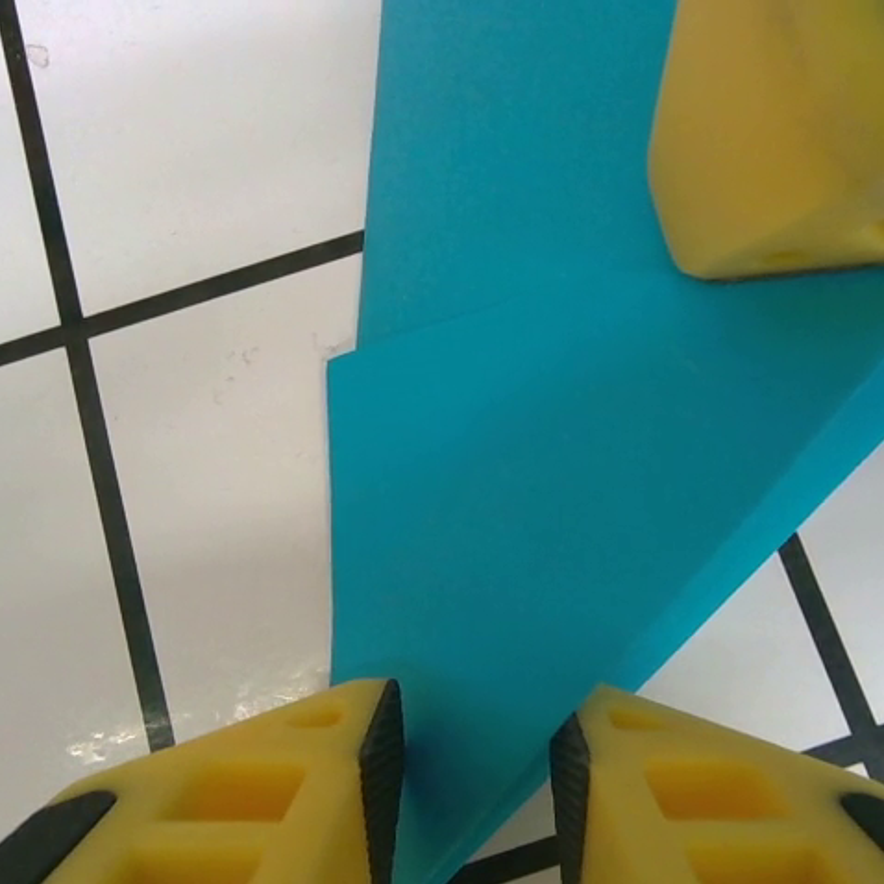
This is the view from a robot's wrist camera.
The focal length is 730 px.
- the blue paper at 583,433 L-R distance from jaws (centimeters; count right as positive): +1.5
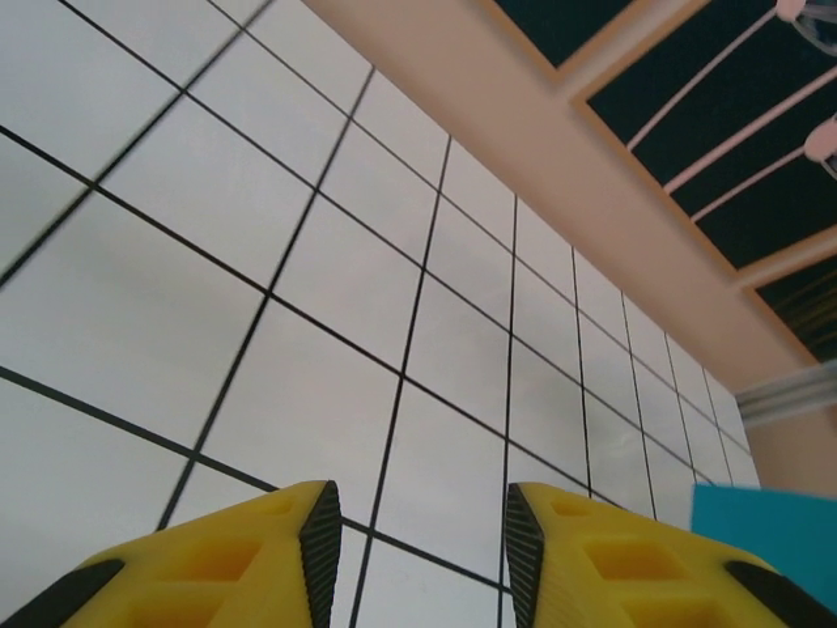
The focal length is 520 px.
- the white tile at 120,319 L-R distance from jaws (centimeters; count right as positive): -13.6
